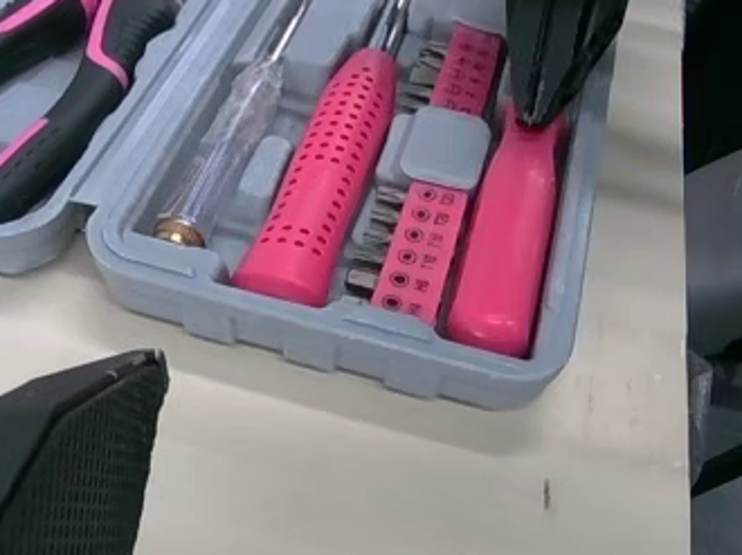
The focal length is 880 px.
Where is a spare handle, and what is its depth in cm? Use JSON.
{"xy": [509, 239], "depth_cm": 22.7}
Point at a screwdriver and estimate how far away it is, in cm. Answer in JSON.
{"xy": [241, 124], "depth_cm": 24.9}
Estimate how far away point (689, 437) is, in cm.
21.9
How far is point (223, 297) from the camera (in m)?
0.203
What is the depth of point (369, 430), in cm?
21.0
